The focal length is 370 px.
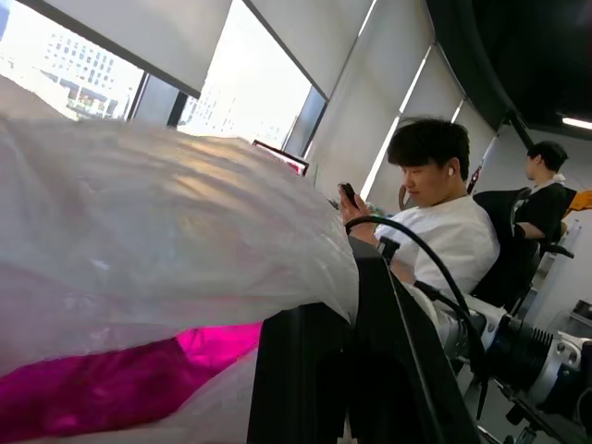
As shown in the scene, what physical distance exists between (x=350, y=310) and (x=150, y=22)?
1.286 meters

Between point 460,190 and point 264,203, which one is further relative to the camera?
point 460,190

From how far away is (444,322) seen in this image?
0.268 metres

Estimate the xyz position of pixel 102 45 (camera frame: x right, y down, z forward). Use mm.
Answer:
(-556, -510, 1022)

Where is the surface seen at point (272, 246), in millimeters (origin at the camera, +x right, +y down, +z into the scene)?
(-5, 4, 70)

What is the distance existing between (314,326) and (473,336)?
274 mm

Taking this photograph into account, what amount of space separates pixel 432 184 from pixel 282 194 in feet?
3.018

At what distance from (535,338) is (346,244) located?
29.7cm

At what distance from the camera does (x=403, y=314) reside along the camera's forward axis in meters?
0.066

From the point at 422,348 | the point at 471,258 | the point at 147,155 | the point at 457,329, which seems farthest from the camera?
the point at 471,258

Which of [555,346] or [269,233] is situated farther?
[555,346]

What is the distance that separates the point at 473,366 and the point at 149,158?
313mm

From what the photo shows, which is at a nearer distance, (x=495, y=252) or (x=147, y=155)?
(x=147, y=155)

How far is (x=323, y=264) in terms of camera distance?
0.229ft

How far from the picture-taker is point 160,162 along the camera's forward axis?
85 millimetres

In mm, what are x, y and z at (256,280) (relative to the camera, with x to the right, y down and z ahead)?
(-7, 11, 68)

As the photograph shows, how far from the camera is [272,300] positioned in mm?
68

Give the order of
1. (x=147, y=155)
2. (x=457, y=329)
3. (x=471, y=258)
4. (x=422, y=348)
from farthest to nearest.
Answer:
(x=471, y=258) > (x=457, y=329) > (x=147, y=155) > (x=422, y=348)

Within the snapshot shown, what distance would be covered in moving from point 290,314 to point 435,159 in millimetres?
930

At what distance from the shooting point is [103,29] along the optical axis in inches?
39.07

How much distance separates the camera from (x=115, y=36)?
1.024 meters

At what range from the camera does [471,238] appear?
0.885 m

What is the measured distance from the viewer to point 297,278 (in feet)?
0.223
